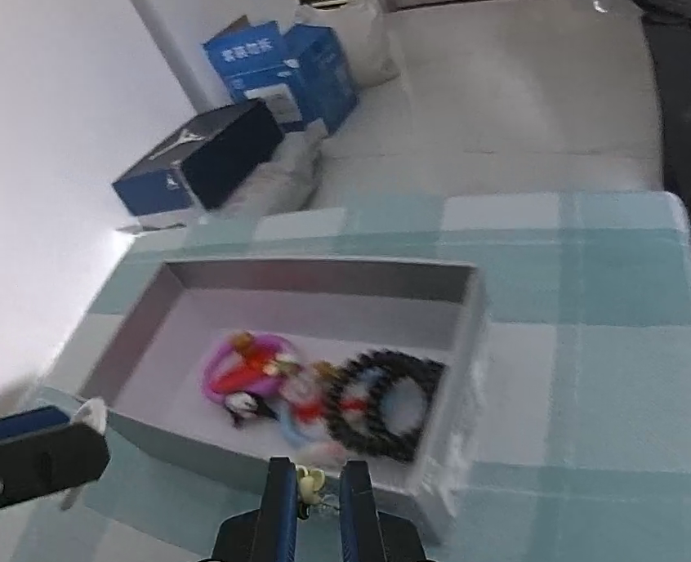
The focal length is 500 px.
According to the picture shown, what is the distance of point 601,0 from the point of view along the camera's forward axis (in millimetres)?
1736

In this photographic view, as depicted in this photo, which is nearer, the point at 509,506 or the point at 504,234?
the point at 509,506

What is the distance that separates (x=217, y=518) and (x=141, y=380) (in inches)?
3.56

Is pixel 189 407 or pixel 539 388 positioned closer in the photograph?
pixel 539 388

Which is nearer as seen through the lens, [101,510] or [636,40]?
[101,510]

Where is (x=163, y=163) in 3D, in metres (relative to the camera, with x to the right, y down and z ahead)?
(-0.390, -0.263, 1.030)

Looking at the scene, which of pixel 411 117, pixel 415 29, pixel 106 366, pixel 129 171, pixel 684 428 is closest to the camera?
pixel 684 428

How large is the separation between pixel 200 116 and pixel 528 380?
125.9cm

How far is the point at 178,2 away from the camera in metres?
1.250

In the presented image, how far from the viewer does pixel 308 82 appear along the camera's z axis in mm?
1312

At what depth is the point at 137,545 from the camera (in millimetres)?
222

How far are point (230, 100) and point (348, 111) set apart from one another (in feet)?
1.187

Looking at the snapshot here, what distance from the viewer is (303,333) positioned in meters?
0.278

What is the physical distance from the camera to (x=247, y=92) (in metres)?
1.385

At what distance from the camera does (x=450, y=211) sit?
1.047 feet

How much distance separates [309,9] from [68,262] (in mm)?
996

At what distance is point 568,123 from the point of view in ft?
3.675

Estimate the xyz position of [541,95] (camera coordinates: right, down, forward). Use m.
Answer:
(0.541, -0.524, 1.257)

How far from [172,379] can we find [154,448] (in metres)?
0.056

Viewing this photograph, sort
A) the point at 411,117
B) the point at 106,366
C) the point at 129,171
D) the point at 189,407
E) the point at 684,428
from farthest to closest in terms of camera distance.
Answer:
the point at 411,117, the point at 129,171, the point at 189,407, the point at 106,366, the point at 684,428

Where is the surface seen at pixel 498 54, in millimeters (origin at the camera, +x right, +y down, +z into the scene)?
(518, -776, 1532)

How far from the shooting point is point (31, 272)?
94.2 cm

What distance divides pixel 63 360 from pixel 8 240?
73.8cm
